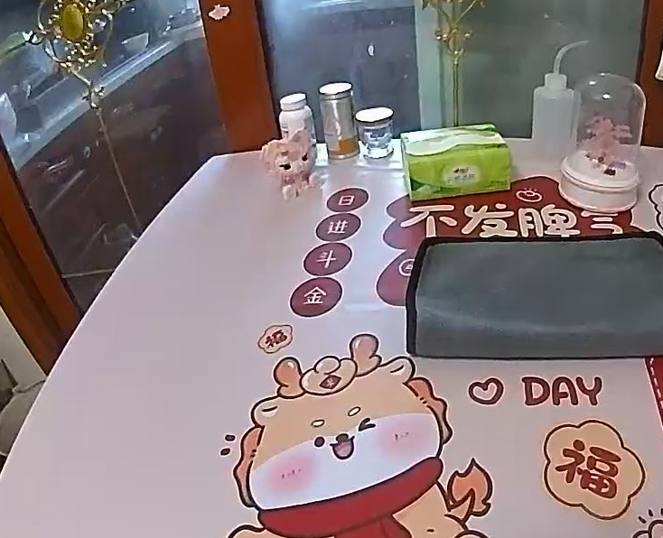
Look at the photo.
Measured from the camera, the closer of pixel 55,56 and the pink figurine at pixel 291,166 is the pink figurine at pixel 291,166.
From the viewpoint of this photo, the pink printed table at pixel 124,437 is 491 mm away.
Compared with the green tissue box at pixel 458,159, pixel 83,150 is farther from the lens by 434 mm.
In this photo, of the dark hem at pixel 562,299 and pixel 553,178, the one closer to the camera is the dark hem at pixel 562,299.
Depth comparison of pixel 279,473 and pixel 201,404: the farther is pixel 201,404.
